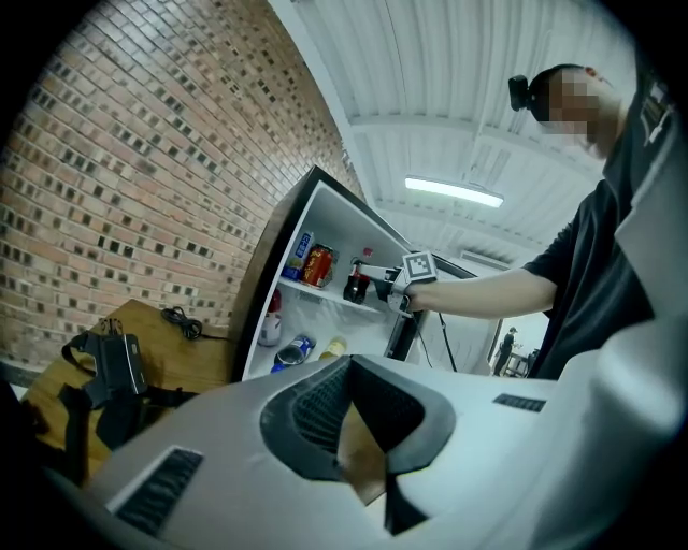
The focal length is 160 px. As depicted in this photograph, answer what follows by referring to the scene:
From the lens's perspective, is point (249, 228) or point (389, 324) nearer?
point (389, 324)

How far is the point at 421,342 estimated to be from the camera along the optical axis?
0.451 metres

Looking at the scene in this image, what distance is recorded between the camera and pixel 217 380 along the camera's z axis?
0.279 m

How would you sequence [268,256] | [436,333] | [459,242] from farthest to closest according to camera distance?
[459,242] > [436,333] > [268,256]

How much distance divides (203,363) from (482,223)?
369.4 cm

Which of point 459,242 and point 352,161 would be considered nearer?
point 352,161

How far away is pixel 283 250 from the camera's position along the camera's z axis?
0.861ft

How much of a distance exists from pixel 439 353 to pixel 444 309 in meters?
0.240

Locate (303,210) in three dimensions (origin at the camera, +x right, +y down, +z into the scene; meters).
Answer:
(-0.073, -0.115, 0.272)

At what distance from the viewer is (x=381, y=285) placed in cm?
40.3

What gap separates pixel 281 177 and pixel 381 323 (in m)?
1.178

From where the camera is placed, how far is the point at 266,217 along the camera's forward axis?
106.1 centimetres

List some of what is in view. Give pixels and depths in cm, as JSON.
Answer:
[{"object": "bottle", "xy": [357, 281], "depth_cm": 43.6}]

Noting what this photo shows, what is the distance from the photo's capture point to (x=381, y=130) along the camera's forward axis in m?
1.446

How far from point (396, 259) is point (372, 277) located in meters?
0.171

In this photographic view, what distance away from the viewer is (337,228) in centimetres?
46.7

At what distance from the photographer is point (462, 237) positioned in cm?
281.6

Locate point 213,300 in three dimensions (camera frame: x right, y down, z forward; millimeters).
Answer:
(-849, 167, 874)
